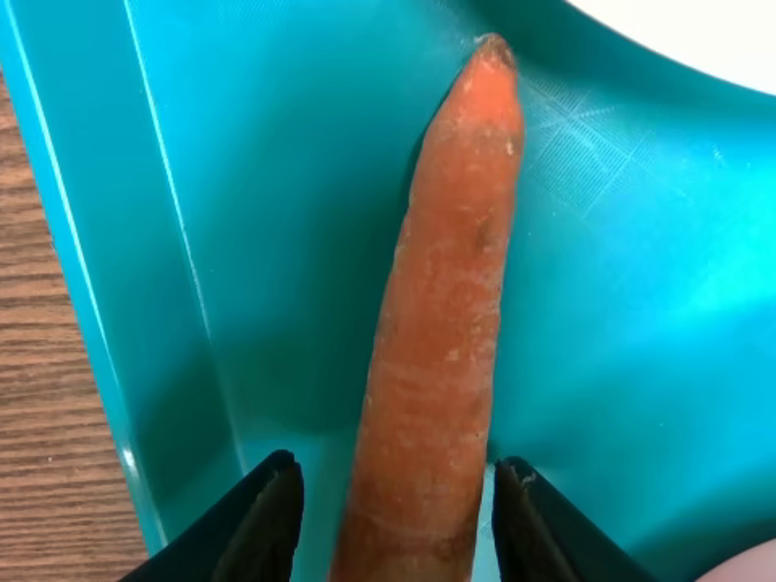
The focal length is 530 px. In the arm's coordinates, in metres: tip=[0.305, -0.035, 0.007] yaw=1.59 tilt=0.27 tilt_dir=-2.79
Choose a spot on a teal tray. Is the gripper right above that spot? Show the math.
Teal tray: pixel (657, 291)
Going straight down, the gripper lands at: (394, 478)
Gap right in the picture ≈ 0.048 m
Gap up in the picture ≈ 0.033 m
Picture right, in the arm's axes = (cos(yaw), sin(yaw)) = (cos(1.59), sin(1.59)) = (-0.019, 1.000)
Picture up, in the arm's axes = (-sin(yaw), cos(yaw)) = (-1.000, -0.019)
Move = gap right × picture right + gap up × picture up = 0.048 × (-0.019, 1.000) + 0.033 × (-1.000, -0.019) = (-0.034, 0.047) m
Goal = tip + move = (0.305, -0.035) + (-0.034, 0.047) = (0.271, 0.012) m
Distance to move = √((-0.034)² + 0.047²) = 0.058 m
Lined up (within 0.02 m)? 0.058 ≥ 0.02, so no
